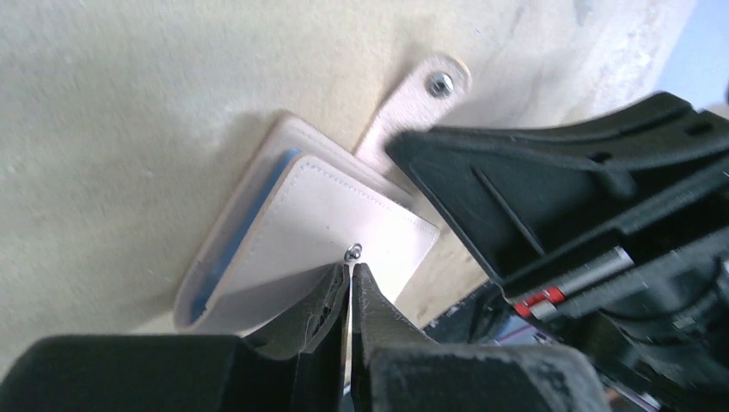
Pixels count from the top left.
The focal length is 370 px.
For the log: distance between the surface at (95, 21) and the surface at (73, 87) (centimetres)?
Somewhere around 1.5 cm.
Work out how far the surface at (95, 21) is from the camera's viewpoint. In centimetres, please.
It's roughly 7.9 cm from the lens.
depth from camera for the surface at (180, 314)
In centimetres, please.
Its depth is about 12.5 cm.
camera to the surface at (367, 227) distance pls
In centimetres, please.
About 15.1 cm from the camera.
